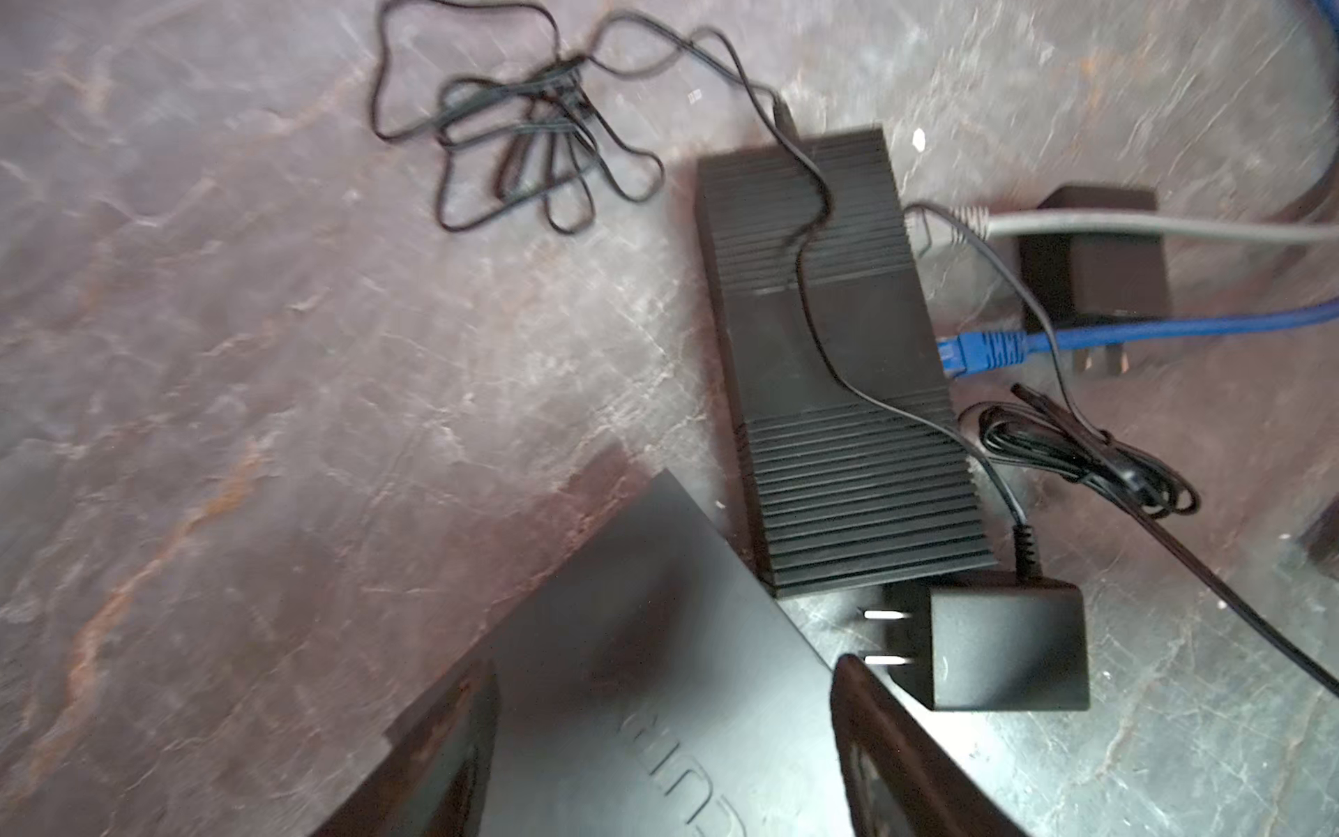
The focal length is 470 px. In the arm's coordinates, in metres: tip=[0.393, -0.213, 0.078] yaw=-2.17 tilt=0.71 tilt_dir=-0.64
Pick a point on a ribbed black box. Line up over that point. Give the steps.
Ribbed black box: at (858, 483)
Going straight down, the gripper lands at: (654, 642)
Gap right in the picture ≈ 0.062 m
Gap up in the picture ≈ 0.041 m
Picture right, in the arm's axes = (cos(yaw), sin(yaw)) = (cos(-2.17), sin(-2.17)) = (-0.564, -0.826)
Picture up, in the arm's axes = (-sin(yaw), cos(yaw)) = (0.826, -0.564)
Move = gap right * picture right + gap up * picture up = 0.062 * (-0.564, -0.826) + 0.041 * (0.826, -0.564) = (-0.001, -0.074) m
Goal = tip + move = (0.393, -0.213) + (-0.001, -0.074) = (0.392, -0.287) m
Length of the move = sqrt((-0.001)^2 + (-0.074)^2) = 0.074 m
Already lined up (within 0.02 m)? 0.074 >= 0.02, so no
